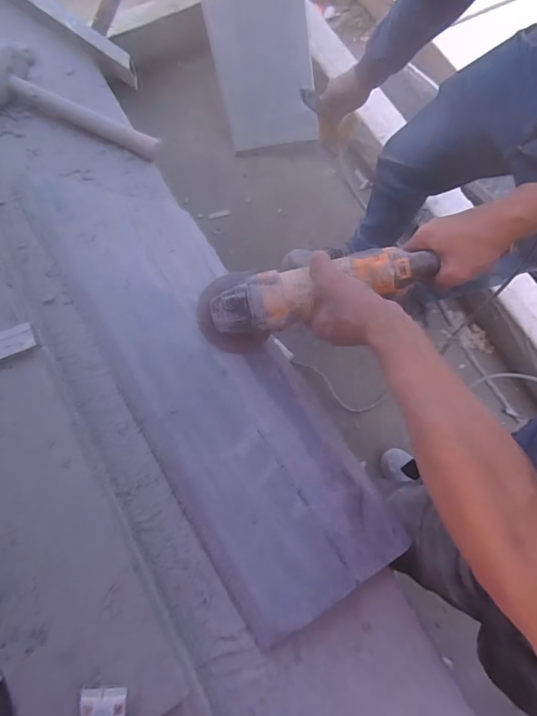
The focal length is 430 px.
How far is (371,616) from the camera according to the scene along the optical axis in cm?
52.8

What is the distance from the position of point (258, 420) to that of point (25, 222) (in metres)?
0.49

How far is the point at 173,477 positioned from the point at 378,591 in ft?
0.96

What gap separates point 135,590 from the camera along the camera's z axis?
46.6cm

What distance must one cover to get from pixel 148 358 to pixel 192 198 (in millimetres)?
1193

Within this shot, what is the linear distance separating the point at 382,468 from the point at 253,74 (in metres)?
1.31

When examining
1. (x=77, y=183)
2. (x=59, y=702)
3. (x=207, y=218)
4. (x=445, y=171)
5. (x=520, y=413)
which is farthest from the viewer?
(x=207, y=218)

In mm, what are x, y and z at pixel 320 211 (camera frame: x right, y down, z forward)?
(187, -532, 1571)

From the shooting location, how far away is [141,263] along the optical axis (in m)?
0.64

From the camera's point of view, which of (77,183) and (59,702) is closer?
(59,702)

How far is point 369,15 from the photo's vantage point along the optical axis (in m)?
1.89

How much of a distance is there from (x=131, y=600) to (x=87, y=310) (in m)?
0.39

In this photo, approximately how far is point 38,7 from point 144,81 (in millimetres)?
1078

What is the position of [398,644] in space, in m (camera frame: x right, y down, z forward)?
(0.156, 0.343, 0.518)

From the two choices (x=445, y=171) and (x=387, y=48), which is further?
(x=445, y=171)

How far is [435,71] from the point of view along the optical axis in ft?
5.07

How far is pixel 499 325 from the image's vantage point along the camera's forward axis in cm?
137.7

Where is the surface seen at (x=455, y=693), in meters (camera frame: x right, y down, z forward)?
(0.217, 0.389, 0.501)

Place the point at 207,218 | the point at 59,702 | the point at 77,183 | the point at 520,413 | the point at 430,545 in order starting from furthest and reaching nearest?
the point at 207,218
the point at 520,413
the point at 77,183
the point at 430,545
the point at 59,702

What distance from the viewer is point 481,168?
2.873 ft

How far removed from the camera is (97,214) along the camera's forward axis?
673 mm

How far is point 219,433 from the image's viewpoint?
567 mm
